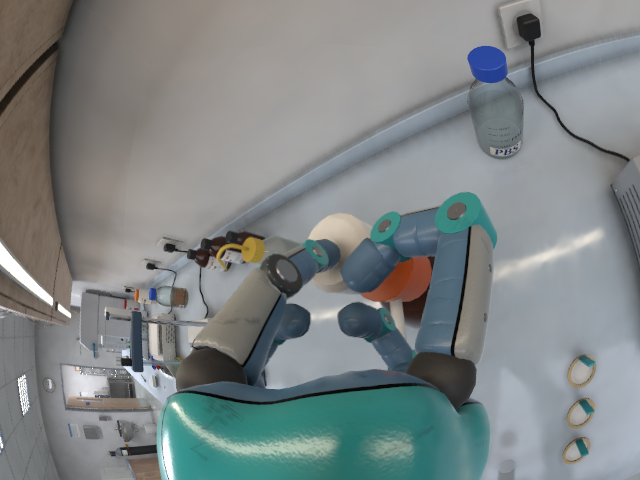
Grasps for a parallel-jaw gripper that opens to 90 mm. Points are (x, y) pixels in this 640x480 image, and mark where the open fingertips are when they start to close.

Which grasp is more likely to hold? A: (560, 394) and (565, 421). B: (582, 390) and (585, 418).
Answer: B

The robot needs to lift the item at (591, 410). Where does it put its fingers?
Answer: [[583, 414], [588, 394]]

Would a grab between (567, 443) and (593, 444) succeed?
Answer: Yes

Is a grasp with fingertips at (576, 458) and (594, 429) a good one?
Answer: Yes

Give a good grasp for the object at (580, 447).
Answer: [[562, 479], [588, 430]]

